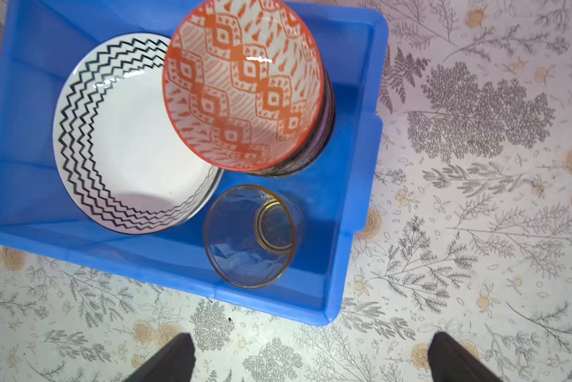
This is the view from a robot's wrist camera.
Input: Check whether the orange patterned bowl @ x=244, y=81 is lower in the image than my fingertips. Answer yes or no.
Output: No.
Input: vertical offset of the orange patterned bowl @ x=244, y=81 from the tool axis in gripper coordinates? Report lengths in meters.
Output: Up 0.084 meters.
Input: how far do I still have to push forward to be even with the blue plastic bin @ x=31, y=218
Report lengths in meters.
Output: 0.181 meters.
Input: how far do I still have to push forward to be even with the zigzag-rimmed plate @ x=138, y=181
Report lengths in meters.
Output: 0.224 meters.
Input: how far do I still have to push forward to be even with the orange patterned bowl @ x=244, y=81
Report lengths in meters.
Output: 0.184 meters.
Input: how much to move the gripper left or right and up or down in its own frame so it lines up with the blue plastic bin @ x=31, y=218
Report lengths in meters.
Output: Left 0.310 meters, down 0.044 meters.
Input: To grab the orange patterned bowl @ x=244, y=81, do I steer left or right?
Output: Left.
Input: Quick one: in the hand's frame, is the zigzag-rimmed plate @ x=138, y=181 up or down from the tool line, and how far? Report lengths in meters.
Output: Down 0.020 meters.
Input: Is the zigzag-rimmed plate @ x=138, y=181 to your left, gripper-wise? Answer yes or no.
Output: Yes.
